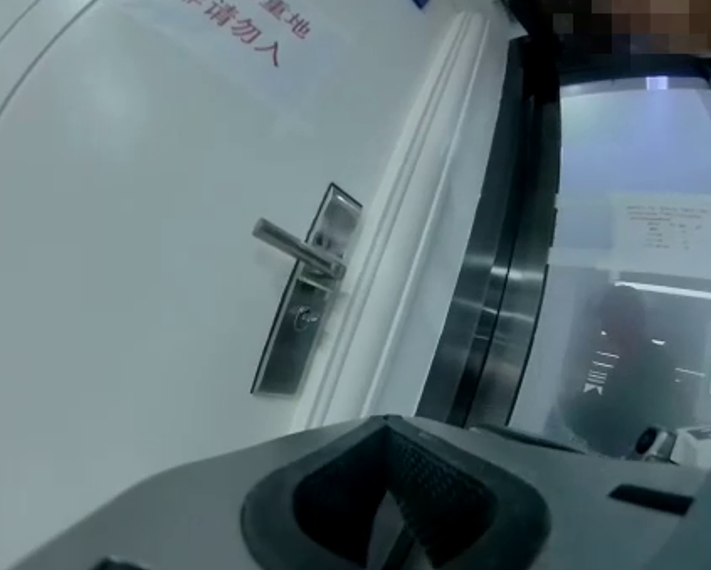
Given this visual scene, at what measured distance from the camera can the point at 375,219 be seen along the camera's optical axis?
42.2 cm

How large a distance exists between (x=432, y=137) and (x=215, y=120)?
15.94 inches

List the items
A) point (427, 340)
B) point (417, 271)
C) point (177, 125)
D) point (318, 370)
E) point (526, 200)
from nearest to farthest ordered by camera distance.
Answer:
1. point (177, 125)
2. point (318, 370)
3. point (417, 271)
4. point (427, 340)
5. point (526, 200)

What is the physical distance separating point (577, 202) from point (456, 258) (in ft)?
1.343

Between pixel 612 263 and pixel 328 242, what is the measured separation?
673 millimetres

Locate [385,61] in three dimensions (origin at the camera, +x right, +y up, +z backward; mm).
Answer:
(50, 454, -418)

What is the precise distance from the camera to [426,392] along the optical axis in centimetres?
55.8

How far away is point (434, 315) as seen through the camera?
1.831 ft

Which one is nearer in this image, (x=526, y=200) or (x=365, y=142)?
(x=365, y=142)

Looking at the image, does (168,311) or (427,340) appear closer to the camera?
(168,311)

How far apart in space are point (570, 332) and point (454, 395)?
326 millimetres

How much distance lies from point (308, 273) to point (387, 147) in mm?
285

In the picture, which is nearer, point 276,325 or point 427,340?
point 276,325

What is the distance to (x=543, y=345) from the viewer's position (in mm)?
508

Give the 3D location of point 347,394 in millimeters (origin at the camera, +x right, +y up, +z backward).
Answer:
(-16, -177, -390)

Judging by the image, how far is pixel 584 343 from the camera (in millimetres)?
448

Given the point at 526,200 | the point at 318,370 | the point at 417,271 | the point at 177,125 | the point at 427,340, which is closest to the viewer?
the point at 177,125

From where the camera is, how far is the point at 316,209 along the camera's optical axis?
37.5 centimetres

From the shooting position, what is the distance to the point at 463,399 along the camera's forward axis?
1.766 ft

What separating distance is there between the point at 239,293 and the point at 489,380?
1.921 ft

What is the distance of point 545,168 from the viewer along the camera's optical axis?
0.626 meters

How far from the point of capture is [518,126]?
0.659 m

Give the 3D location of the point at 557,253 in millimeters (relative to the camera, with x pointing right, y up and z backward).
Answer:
(528, 91, -547)
